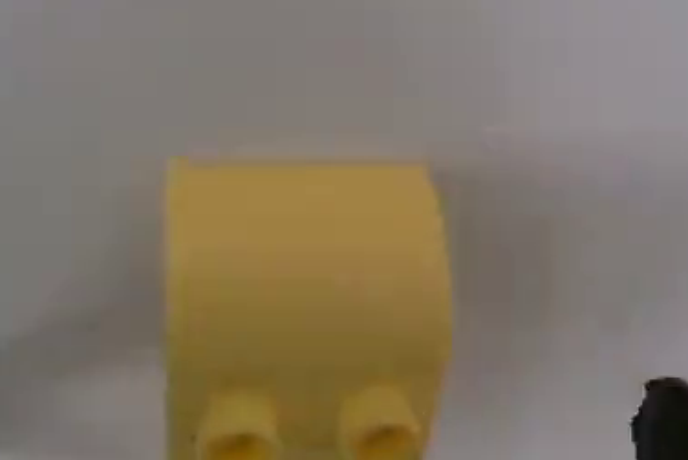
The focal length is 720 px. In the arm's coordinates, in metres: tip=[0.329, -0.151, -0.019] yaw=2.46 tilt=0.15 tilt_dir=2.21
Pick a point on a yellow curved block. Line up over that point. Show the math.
Yellow curved block: pixel (311, 341)
Spot straight below the gripper: (295, 422)
Gap right in the image ≈ 0.000 m
Gap up in the image ≈ 0.022 m
Image right, in the arm's axes = (cos(yaw), sin(yaw)) = (cos(2.46), sin(2.46)) = (-0.777, 0.630)
Image up, in the arm's axes = (-sin(yaw), cos(yaw)) = (-0.630, -0.777)
Move = gap right * image right + gap up * image up = 0.000 * (-0.777, 0.630) + 0.022 * (-0.630, -0.777) = (-0.014, -0.017) m
Goal = tip + move = (0.329, -0.151) + (-0.014, -0.017) = (0.315, -0.168) m
Distance to move = sqrt((-0.014)^2 + (-0.017)^2) = 0.022 m
Already lined up (within 0.02 m)? 0.022 >= 0.02, so no
